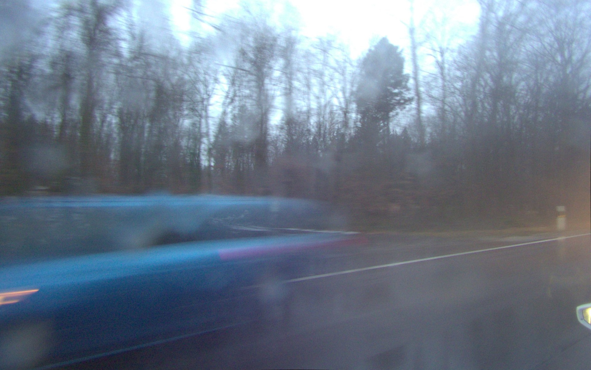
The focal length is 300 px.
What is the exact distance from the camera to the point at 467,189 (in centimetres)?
2337

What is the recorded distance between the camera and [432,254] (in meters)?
7.50

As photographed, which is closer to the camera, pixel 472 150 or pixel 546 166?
pixel 472 150

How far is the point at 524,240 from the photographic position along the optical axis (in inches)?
384

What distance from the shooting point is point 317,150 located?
38194mm

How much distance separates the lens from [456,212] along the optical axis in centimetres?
2239

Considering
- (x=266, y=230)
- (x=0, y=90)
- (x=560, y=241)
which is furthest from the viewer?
(x=560, y=241)

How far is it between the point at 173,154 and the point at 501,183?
25.6 m

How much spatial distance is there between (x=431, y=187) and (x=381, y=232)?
2249 cm

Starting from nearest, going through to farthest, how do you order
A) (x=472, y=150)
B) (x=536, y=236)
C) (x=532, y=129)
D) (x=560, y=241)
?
(x=536, y=236) → (x=560, y=241) → (x=532, y=129) → (x=472, y=150)

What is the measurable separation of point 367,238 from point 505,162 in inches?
1039

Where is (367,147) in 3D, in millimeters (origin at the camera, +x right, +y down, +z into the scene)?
(5346, -2919, 23178)

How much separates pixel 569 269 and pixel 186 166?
1709cm

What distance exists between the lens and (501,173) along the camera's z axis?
25.1 metres

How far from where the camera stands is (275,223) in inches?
144

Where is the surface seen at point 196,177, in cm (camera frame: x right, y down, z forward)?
(-601, -58, 1801)

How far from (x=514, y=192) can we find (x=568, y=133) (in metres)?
16.0

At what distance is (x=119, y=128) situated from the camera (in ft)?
98.1

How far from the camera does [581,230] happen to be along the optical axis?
12286 mm

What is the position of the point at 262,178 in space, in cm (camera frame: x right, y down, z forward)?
(-284, -67, 2422)

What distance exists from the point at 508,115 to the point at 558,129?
13.5m

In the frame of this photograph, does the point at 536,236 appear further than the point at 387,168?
No

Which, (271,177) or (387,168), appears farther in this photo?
(387,168)
